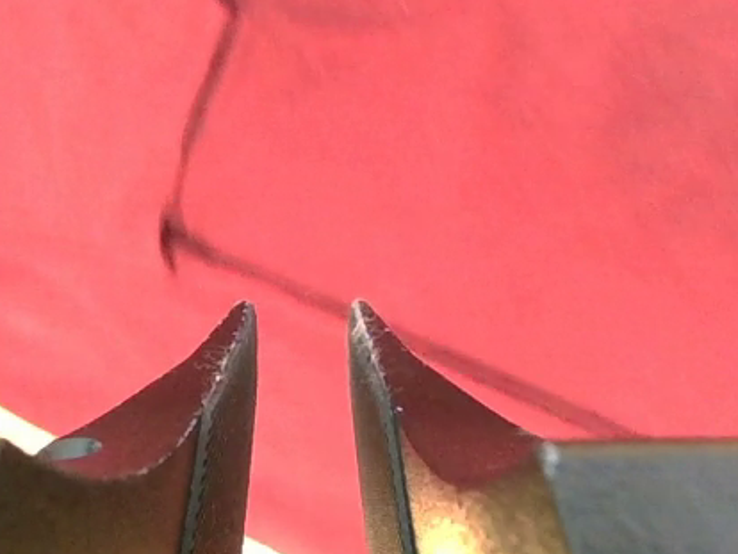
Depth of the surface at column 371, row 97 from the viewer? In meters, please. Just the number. 0.228
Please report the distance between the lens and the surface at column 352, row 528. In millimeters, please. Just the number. 291
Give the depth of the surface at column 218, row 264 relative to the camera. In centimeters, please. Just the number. 26.5
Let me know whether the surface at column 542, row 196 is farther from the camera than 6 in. Yes.
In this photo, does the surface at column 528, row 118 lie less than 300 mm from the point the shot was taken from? Yes.
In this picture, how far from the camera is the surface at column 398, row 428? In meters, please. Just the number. 0.085
